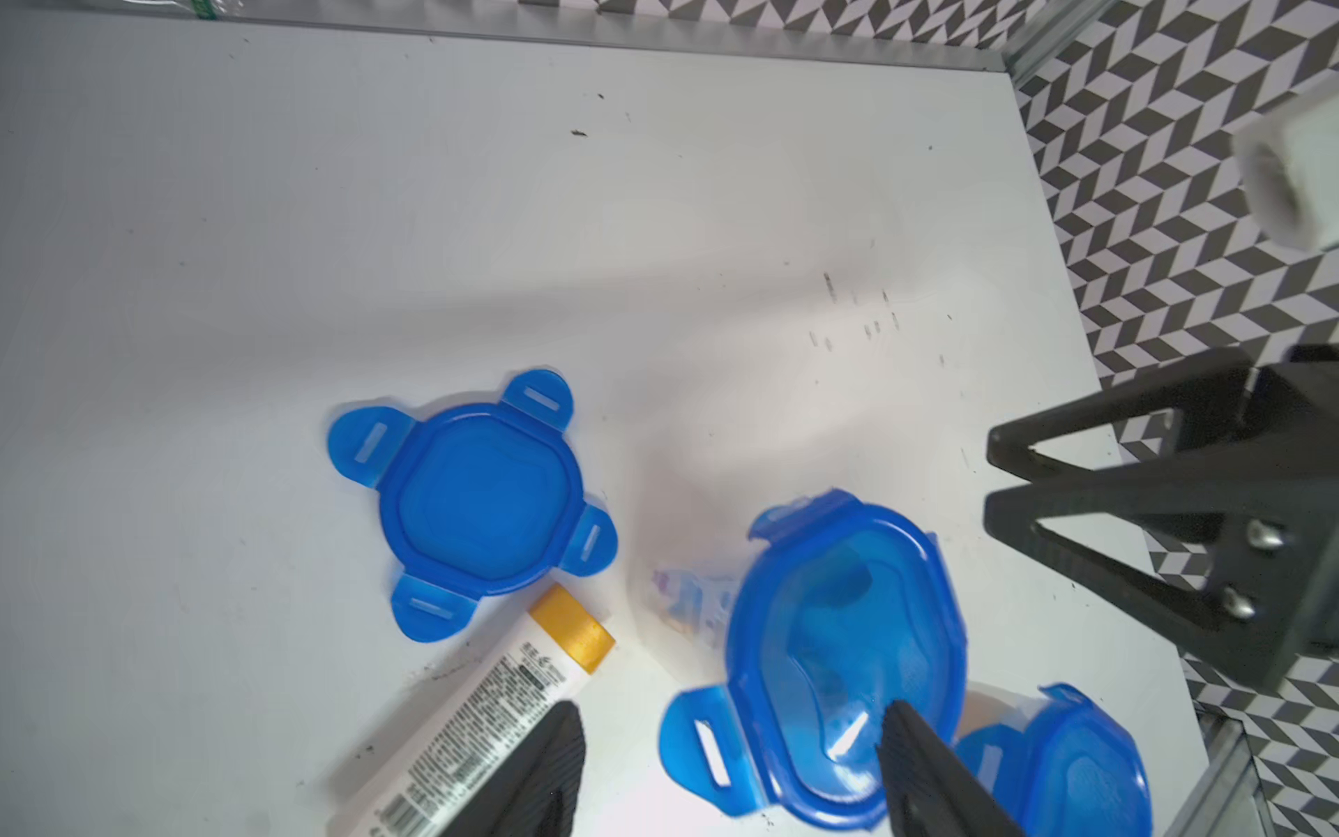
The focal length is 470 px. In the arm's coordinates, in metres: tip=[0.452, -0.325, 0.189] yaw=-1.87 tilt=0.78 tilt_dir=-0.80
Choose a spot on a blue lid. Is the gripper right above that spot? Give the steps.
Blue lid: pixel (490, 515)
Going straight down, the gripper lands at: (578, 618)
Error right in the image ≈ -0.041 m
Error up in the image ≈ 0.046 m
Image right, in the arm's axes = (cos(yaw), sin(yaw)) = (cos(-1.87), sin(-1.87)) = (-0.295, -0.956)
Image up, in the arm's axes = (-sin(yaw), cos(yaw)) = (0.956, -0.295)
Move = error right × image right + error up × image up = -0.041 × (-0.295, -0.956) + 0.046 × (0.956, -0.295) = (0.056, 0.026) m
Target = tip + move = (0.452, -0.325) + (0.056, 0.026) = (0.508, -0.299) m
Distance to move = √(0.056² + 0.026²) = 0.062 m
Lined up (within 0.02 m)? 0.062 ≥ 0.02, so no
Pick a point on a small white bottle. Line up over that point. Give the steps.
Small white bottle: pixel (541, 664)
Going straight down, the gripper lands at: (578, 618)
Error right in the image ≈ -0.016 m
Error up in the image ≈ -0.017 m
Image right, in the arm's axes = (cos(yaw), sin(yaw)) = (cos(-1.87), sin(-1.87)) = (-0.295, -0.956)
Image up, in the arm's axes = (-sin(yaw), cos(yaw)) = (0.956, -0.295)
Move = error right × image right + error up × image up = -0.016 × (-0.295, -0.956) + (-0.017) × (0.956, -0.295) = (-0.012, 0.020) m
Target = tip + move = (0.452, -0.325) + (-0.012, 0.020) = (0.440, -0.305) m
Distance to move = √((-0.012)² + 0.020²) = 0.023 m
Already lined up (within 0.02 m)? 0.023 ≥ 0.02, so no
